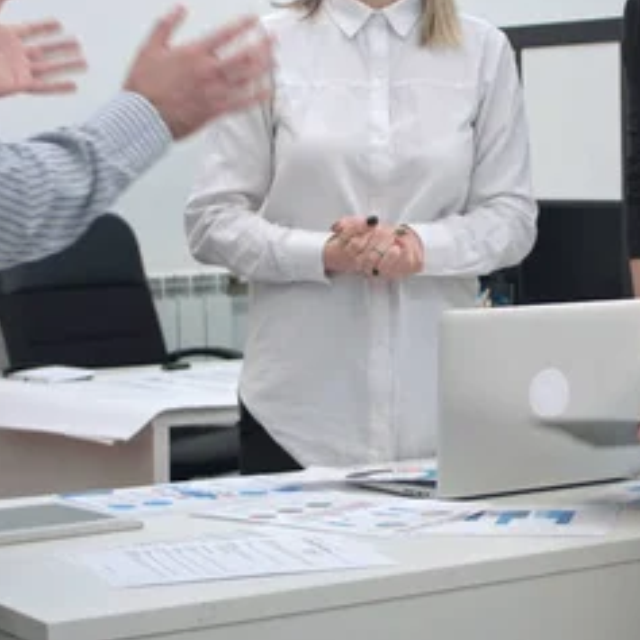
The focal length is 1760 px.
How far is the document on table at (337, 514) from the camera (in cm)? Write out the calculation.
Edge pixels: (199, 514), (475, 509)
Actual span ≈ 31.8 cm
Apparent span = sqrt((475 - 199)^2 + (514 - 509)^2) = 276 px
Distance from the camera = focal length * actual span / apparent span = 1760 * 31.8 / 276 = 202.8 cm
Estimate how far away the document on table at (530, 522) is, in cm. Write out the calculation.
Edge pixels: (427, 528), (609, 528)
Actual span ≈ 20.1 cm
Apparent span = 609 - 427 = 182 px
Distance from the camera = focal length * actual span / apparent span = 1760 * 20.1 / 182 = 194.4 cm
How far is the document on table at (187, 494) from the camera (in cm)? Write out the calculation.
Edge pixels: (72, 503), (349, 470)
Actual span ≈ 34.6 cm
Apparent span = sqrt((349 - 72)^2 + (503 - 470)^2) = 279 px
Distance from the camera = focal length * actual span / apparent span = 1760 * 34.6 / 279 = 218.3 cm
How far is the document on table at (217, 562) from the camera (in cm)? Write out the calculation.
Edge pixels: (91, 570), (369, 544)
Actual span ≈ 27.5 cm
Apparent span = sqrt((369 - 91)^2 + (570 - 544)^2) = 279 px
Distance from the camera = focal length * actual span / apparent span = 1760 * 27.5 / 279 = 173.5 cm
